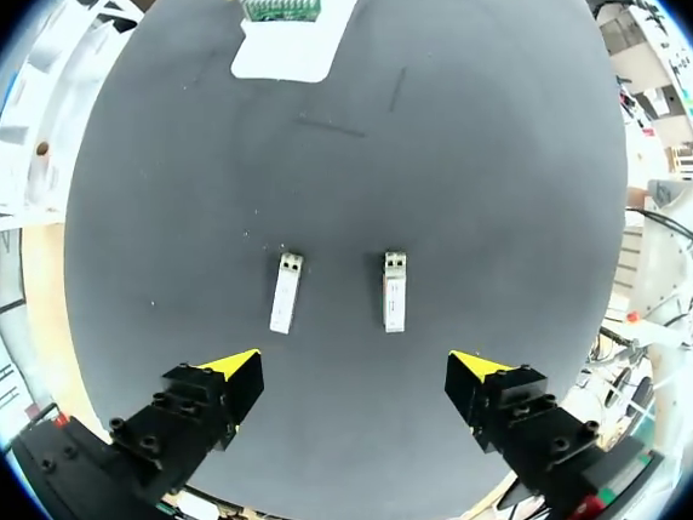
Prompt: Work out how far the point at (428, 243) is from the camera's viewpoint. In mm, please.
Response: About 178 mm.

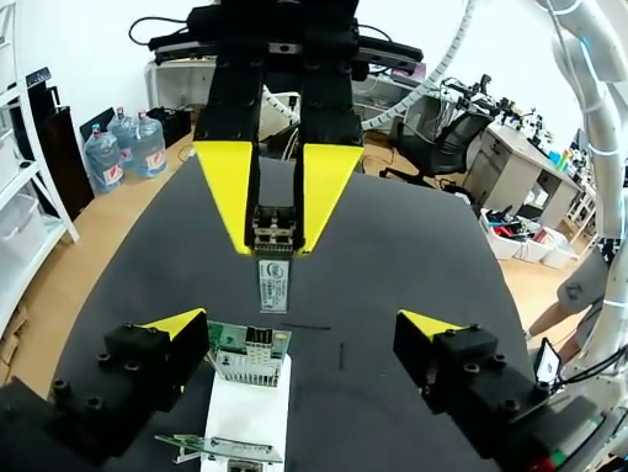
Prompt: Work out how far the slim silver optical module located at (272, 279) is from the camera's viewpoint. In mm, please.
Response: About 101 mm.

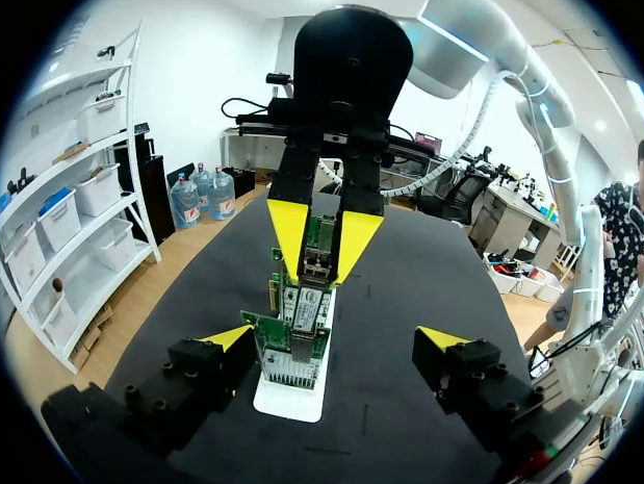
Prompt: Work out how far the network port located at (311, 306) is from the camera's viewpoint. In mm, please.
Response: About 120 mm.

